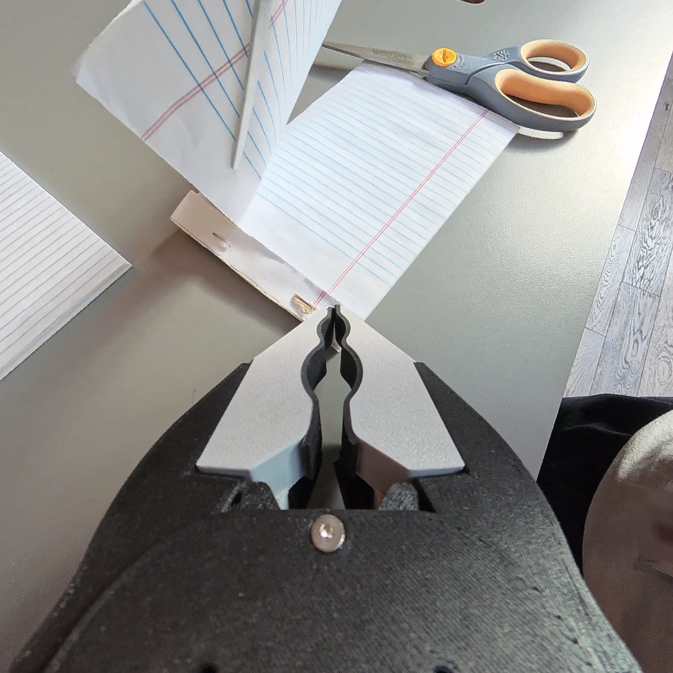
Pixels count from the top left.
- the surface at [345, 171] z-depth (cm): 18.7
- the surface at [522, 304] depth (from camera) (cm): 15.9
- camera depth of the surface at [359, 11] (cm): 24.2
- proximity winner the surface at [613, 119] vs the surface at [310, 320]: surface at [310, 320]
- camera depth of the surface at [197, 136] (cm): 10.8
- lens-to-surface at [166, 358] distance (cm): 15.3
